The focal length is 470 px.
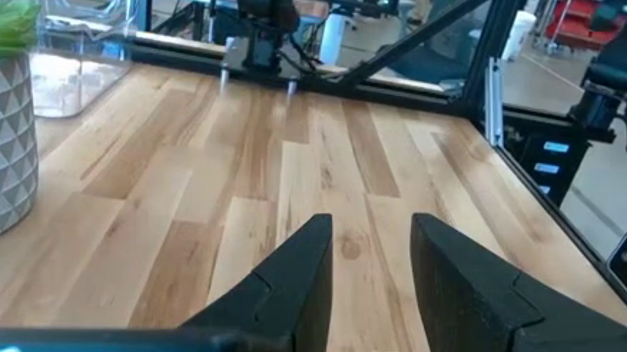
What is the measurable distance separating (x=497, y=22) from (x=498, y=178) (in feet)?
0.914

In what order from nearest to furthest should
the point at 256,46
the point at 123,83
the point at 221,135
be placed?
the point at 221,135, the point at 123,83, the point at 256,46

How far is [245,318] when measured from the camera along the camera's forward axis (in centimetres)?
6.1

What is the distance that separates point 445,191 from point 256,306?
50.0 centimetres

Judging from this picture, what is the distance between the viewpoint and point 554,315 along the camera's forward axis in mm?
61

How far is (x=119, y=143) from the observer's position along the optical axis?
0.497m

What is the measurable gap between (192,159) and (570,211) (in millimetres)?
2528

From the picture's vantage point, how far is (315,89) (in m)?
0.761

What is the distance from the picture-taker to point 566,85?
358.9 cm

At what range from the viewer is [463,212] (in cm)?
49.9

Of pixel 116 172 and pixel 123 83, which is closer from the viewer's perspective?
pixel 116 172

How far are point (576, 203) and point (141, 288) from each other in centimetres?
277.0

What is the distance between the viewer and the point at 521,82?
3404mm

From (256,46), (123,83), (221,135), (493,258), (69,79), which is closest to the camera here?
(493,258)

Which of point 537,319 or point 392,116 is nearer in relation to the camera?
point 537,319

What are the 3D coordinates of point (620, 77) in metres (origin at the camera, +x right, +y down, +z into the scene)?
(0.511, -0.163, 0.737)

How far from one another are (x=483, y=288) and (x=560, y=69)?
15.278 ft

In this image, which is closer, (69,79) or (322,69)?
(69,79)

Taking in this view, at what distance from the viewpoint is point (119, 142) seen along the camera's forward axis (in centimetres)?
50.0

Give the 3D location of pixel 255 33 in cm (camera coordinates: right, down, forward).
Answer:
(-9.0, -22.4, 72.3)

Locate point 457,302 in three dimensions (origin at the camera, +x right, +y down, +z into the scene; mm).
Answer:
(24, 21, 77)

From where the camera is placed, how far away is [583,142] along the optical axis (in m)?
0.806

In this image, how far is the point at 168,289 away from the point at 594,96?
0.806 metres
